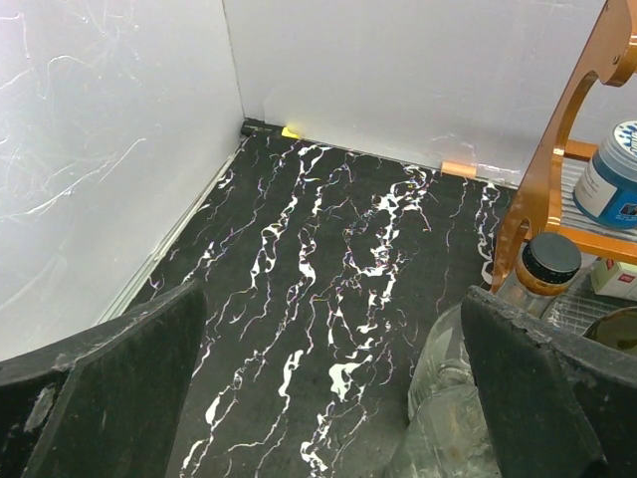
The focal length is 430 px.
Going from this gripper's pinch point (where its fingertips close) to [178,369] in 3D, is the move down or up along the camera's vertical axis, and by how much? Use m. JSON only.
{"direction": "down", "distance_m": 0.019}

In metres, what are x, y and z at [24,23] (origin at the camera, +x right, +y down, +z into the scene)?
(-0.230, -0.169, 0.346)

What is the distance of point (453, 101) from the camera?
0.581 meters

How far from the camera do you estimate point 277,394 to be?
1.407 feet

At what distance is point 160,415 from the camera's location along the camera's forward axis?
114mm

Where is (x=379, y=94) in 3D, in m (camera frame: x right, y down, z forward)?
(0.088, -0.206, 0.611)

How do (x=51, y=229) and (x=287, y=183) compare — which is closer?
(x=51, y=229)

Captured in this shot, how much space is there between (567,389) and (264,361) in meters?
0.398

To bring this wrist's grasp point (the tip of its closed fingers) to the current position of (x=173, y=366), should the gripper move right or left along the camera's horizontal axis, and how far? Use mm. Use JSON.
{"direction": "left", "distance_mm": 45}

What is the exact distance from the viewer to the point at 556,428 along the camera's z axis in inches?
3.28

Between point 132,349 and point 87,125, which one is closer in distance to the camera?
point 132,349

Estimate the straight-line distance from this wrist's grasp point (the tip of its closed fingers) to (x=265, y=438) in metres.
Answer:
0.309

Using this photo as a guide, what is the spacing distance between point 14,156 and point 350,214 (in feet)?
1.207

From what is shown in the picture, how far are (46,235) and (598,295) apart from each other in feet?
1.960

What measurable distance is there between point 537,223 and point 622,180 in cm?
7.1

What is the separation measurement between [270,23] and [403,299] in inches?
16.19

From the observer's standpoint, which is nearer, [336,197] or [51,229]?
[51,229]

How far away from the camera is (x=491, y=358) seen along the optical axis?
11.9 centimetres

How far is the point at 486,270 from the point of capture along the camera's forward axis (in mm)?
518

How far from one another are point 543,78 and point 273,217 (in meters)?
0.384

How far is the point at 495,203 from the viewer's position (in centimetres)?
58.9

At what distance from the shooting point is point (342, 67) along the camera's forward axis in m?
0.602

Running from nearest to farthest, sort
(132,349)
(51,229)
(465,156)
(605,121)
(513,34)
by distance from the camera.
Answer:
(132,349) < (51,229) < (513,34) < (605,121) < (465,156)

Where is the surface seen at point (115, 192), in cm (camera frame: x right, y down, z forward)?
(-22.7, -5.2, 49.4)

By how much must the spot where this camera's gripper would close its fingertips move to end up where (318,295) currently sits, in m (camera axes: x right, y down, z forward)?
(-0.004, 0.046, 0.352)

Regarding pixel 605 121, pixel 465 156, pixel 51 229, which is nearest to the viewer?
pixel 51 229

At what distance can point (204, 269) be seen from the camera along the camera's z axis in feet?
1.733
